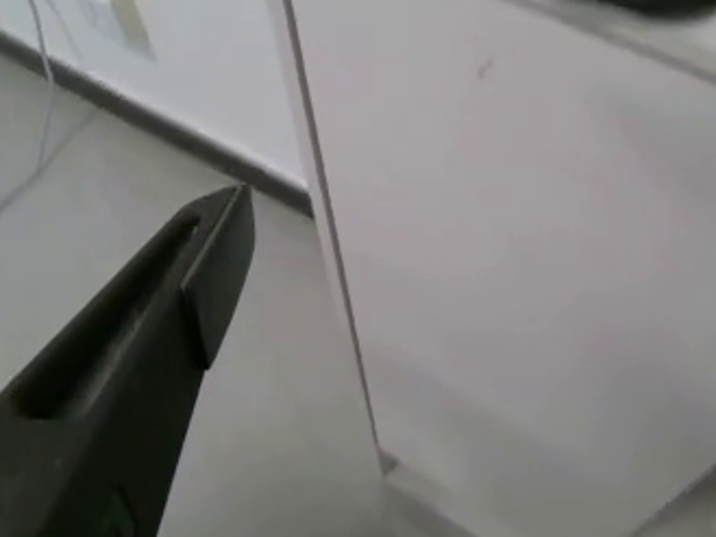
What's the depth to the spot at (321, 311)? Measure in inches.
45.8
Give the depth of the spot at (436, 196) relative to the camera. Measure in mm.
375
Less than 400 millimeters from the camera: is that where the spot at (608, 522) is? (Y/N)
N
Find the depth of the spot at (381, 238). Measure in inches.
17.6
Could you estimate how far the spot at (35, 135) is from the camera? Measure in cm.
140.6
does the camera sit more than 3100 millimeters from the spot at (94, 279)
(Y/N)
N
